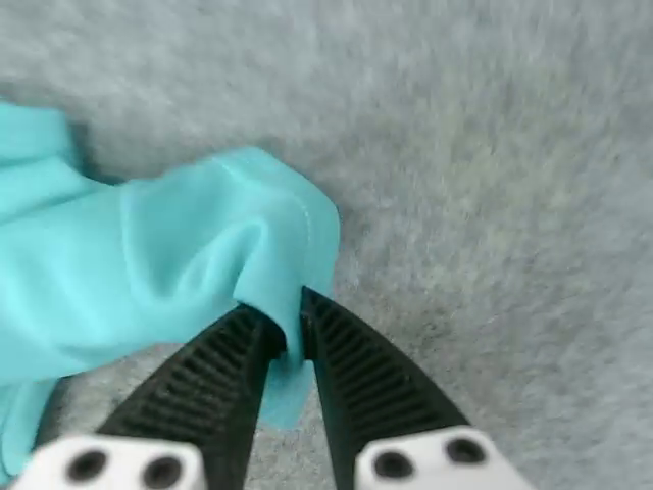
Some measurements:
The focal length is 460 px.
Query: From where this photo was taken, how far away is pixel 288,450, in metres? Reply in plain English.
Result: Measured from the camera, pixel 288,450 is 0.215 m away.
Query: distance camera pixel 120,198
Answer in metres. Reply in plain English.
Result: The distance from the camera to pixel 120,198 is 0.154 m.
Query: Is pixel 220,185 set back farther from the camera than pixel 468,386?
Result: No.
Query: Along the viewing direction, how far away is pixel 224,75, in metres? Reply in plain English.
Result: Relative to the camera, pixel 224,75 sits at a depth of 0.162 m.
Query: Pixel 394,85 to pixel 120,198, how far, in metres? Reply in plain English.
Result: In the real scene, pixel 394,85 and pixel 120,198 are separated by 0.103 m, point to point.
